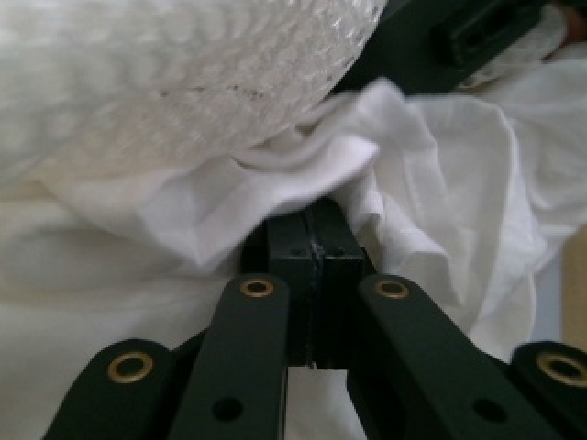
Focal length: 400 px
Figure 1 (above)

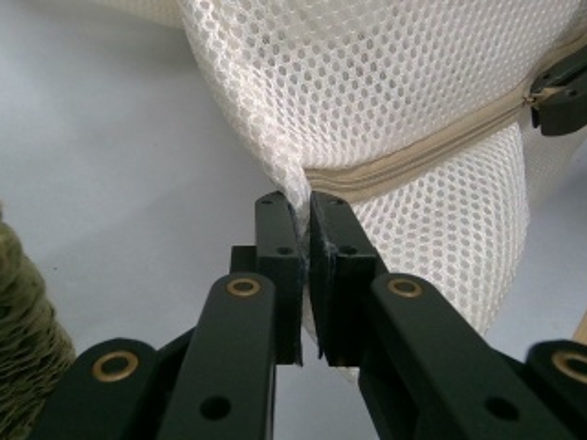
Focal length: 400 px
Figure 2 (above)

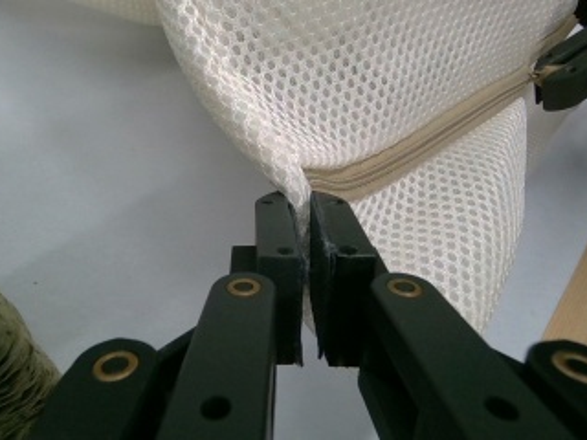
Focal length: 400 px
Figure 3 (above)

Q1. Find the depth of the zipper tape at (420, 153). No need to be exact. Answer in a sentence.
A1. Measured from the camera, the zipper tape at (420, 153) is 0.19 m away.

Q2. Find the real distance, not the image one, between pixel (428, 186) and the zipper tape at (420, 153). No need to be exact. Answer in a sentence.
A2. The actual distance between pixel (428, 186) and the zipper tape at (420, 153) is close to 0.02 m.

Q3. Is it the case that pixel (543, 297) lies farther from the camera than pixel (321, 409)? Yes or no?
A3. Yes

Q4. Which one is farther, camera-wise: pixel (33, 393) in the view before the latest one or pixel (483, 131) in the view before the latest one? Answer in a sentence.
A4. As for pixel (33, 393) in the view before the latest one and pixel (483, 131) in the view before the latest one, the farther away is pixel (483, 131) in the view before the latest one.

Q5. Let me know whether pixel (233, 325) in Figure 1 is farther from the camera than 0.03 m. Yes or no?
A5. Yes

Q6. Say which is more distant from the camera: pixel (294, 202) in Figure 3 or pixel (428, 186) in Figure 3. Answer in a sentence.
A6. For pixel (294, 202) in Figure 3 versus pixel (428, 186) in Figure 3, the deeper object is pixel (428, 186) in Figure 3.

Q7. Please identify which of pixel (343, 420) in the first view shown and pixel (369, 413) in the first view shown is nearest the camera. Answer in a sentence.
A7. Between pixel (343, 420) in the first view shown and pixel (369, 413) in the first view shown, the lens is nearest to pixel (369, 413) in the first view shown.

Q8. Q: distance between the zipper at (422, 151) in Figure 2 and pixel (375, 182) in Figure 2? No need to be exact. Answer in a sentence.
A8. A straight line from the zipper at (422, 151) in Figure 2 to pixel (375, 182) in Figure 2 would be 0.03 m long.

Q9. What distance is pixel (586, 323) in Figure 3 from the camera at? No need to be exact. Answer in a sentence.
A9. Measured from the camera, pixel (586, 323) in Figure 3 is 0.27 m away.

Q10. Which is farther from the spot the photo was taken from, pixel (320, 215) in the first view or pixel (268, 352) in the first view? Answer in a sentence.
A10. Seen from the camera, of pixel (320, 215) in the first view and pixel (268, 352) in the first view the further one is pixel (320, 215) in the first view.

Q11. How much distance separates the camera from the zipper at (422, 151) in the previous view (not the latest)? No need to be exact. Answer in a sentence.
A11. The zipper at (422, 151) in the previous view (not the latest) sits 0.17 m from the camera.

